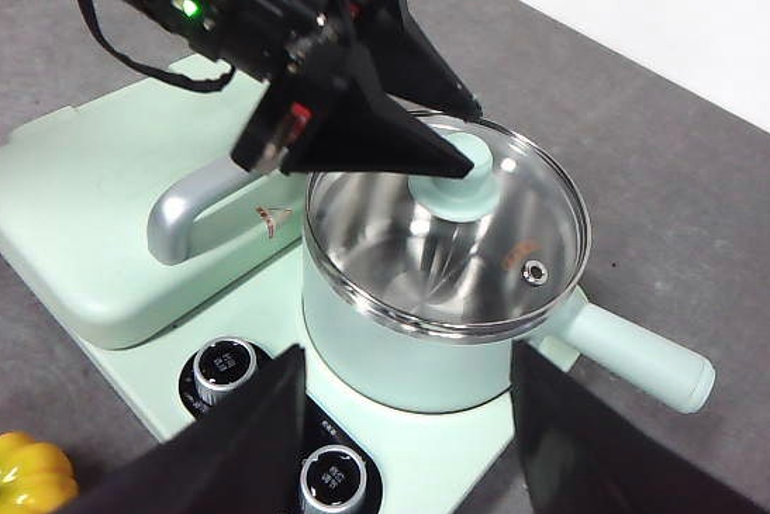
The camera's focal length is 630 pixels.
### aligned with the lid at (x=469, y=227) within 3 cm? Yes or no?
no

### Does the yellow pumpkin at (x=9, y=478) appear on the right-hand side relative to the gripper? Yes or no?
no

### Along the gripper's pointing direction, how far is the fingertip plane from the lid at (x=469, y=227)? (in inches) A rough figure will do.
8

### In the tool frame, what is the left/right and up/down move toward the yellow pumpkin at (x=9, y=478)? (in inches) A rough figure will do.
8 left, then 6 down

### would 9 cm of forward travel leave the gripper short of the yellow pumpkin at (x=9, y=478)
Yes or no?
yes

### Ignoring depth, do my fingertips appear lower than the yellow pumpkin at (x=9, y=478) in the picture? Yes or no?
no

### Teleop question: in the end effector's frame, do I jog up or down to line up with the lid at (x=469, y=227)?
down

